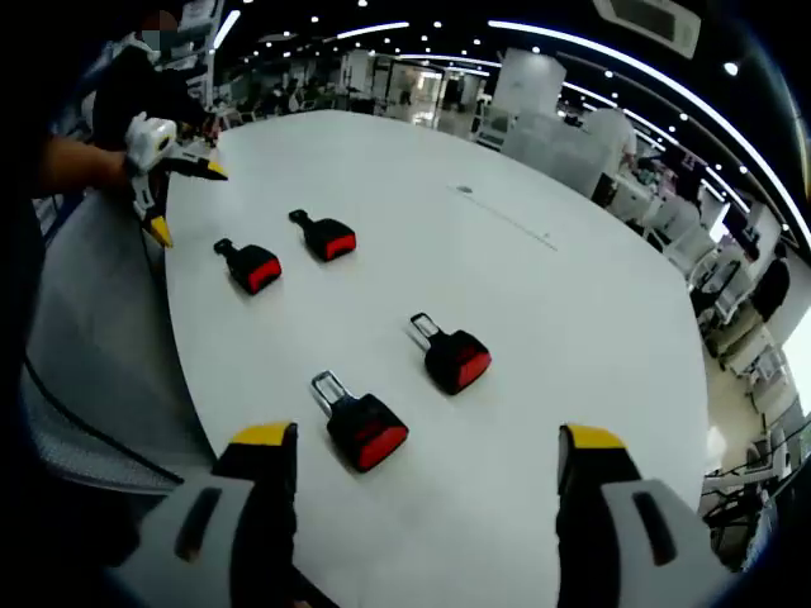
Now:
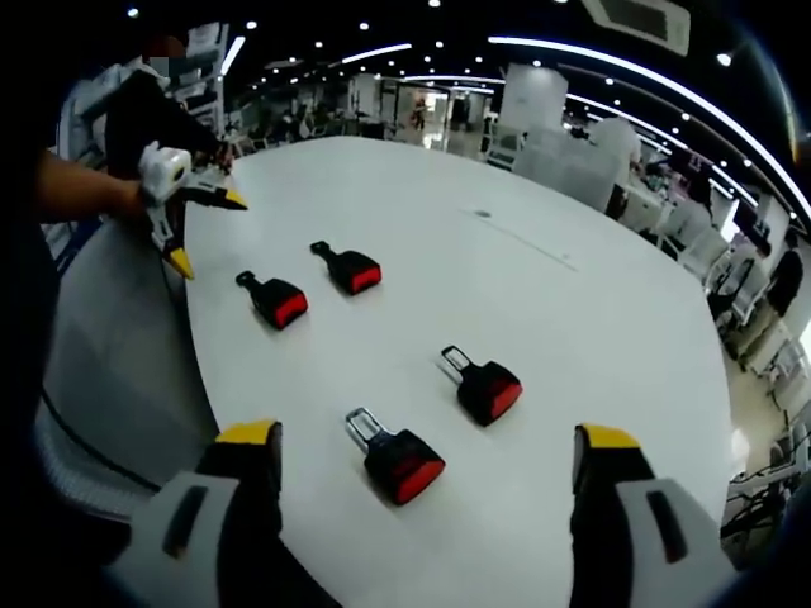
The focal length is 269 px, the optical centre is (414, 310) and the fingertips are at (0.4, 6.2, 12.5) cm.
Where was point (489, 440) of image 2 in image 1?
[455, 408]
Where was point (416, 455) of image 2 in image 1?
[378, 420]
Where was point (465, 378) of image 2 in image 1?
[433, 345]
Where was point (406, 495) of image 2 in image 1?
[368, 462]
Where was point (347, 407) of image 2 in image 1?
[314, 370]
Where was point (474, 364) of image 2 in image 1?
[443, 332]
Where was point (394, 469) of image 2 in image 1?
[356, 434]
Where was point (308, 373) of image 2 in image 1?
[278, 337]
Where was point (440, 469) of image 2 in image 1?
[403, 435]
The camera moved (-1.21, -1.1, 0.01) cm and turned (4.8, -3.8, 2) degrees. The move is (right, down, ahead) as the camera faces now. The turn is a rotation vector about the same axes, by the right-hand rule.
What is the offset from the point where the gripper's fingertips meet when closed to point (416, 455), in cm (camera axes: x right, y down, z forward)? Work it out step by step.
In image 1: (378, 420)
Lens distortion: too large to triangulate
Depth ≈ 17.6 cm
Right of the camera ≈ 0.2 cm
Down from the camera ≈ 10.6 cm
From the fingertips = (right, down, depth) − fingertips = (0.2, 10.6, 17.6) − (0.4, 6.2, 12.5) = (-0.2, 4.4, 5.1) cm
Would the fingertips close on that exact spot? no
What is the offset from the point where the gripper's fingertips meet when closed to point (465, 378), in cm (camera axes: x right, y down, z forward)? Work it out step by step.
In image 1: (433, 345)
Lens distortion: too large to triangulate
Depth ≈ 24.2 cm
Right of the camera ≈ 4.8 cm
Down from the camera ≈ 6.3 cm
From the fingertips = (right, down, depth) − fingertips = (4.8, 6.3, 24.2) − (0.4, 6.2, 12.5) = (4.4, 0.1, 11.7) cm
Would the fingertips close on that exact spot? no
